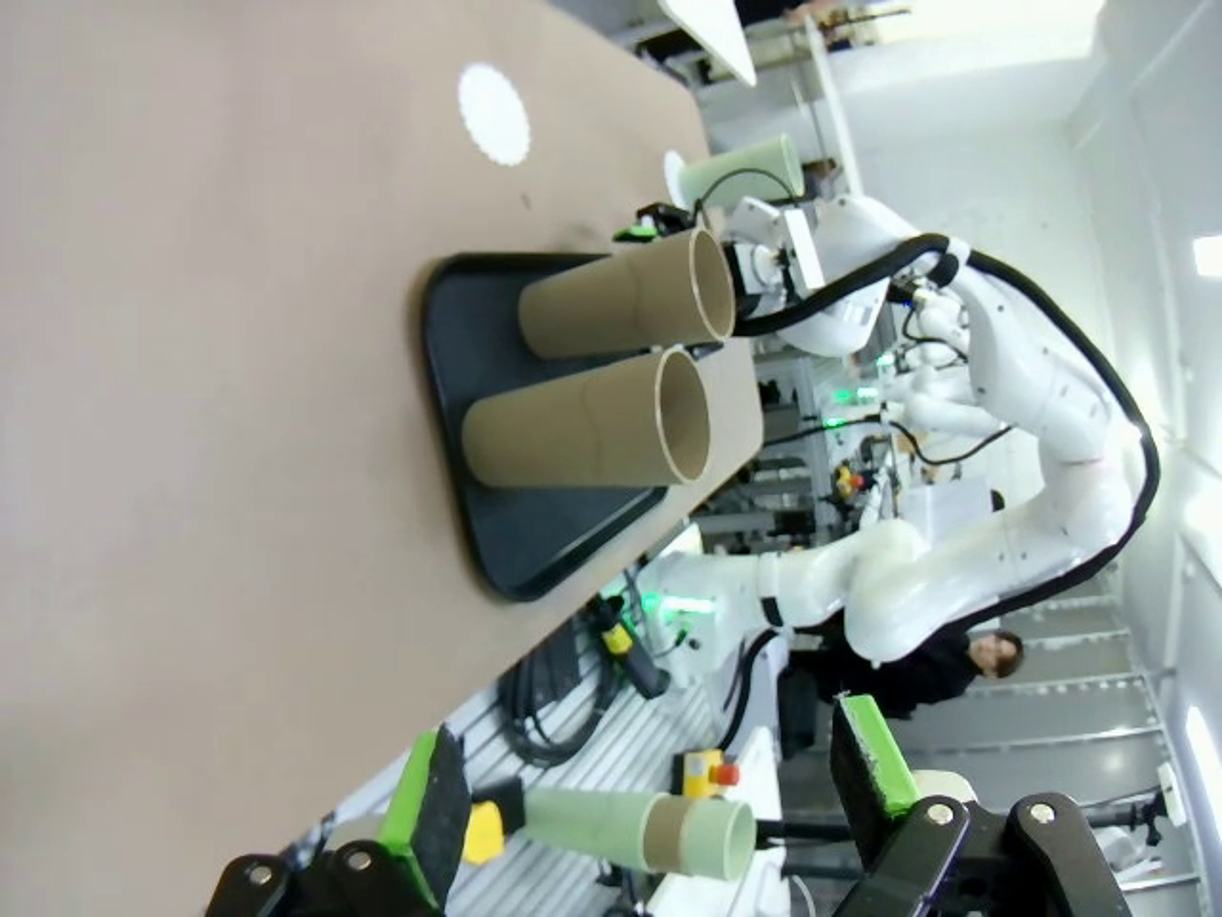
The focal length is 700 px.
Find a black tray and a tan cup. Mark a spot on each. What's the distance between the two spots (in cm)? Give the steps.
Black tray: at (531, 539), depth ≈ 54.5 cm
Tan cup: at (621, 425), depth ≈ 40.6 cm
Difference in the image plane ≈ 10.6 cm
Depth difference = 54.5 - 40.6 = 13.9 cm
Straight-line distance = √(difference in the image plane² + depth difference²) = √(10.6² + 13.9²) = 17.5 cm
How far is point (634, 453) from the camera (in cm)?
40.8
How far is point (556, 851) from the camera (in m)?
0.76
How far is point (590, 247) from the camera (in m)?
0.68
